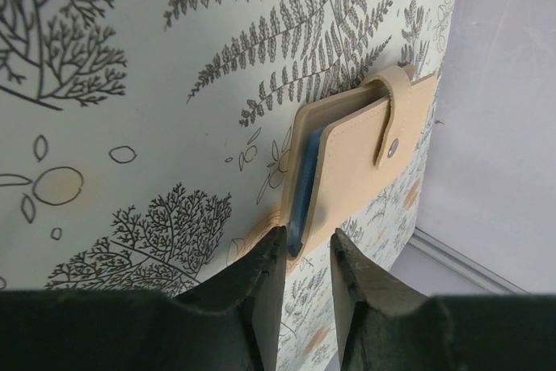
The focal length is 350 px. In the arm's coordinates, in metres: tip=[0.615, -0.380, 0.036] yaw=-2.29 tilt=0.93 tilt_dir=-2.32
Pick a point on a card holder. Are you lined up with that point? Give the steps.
Card holder: at (370, 117)
Going straight down, the gripper lands at: (306, 233)
Error right in the picture ≈ 0.040 m
Error up in the picture ≈ 0.038 m
Picture right, in the arm's axes = (cos(yaw), sin(yaw)) = (cos(-2.29), sin(-2.29)) = (-0.659, -0.752)
Picture up, in the arm's axes = (-sin(yaw), cos(yaw)) = (0.752, -0.659)
Move = error right × picture right + error up × picture up = 0.040 × (-0.659, -0.752) + 0.038 × (0.752, -0.659) = (0.002, -0.055) m
New position = tip + move = (0.615, -0.380) + (0.002, -0.055) = (0.617, -0.435) m
Distance to move = √(0.002² + (-0.055)²) = 0.055 m
Lined up (within 0.02 m)? 0.055 ≥ 0.02, so no
